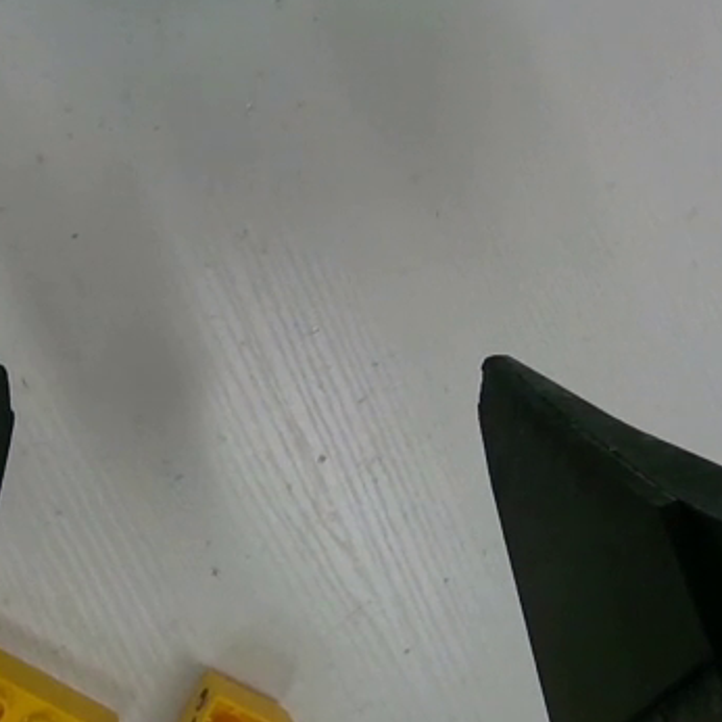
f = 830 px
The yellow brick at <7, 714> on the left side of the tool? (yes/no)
Yes.
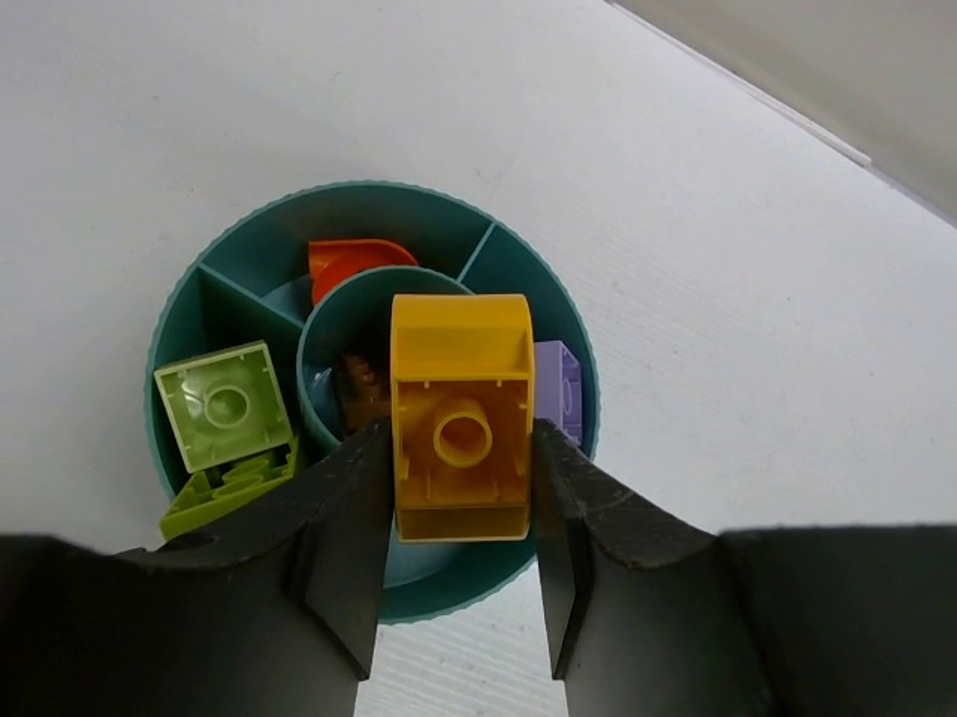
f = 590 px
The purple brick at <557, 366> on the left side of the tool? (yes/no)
No.
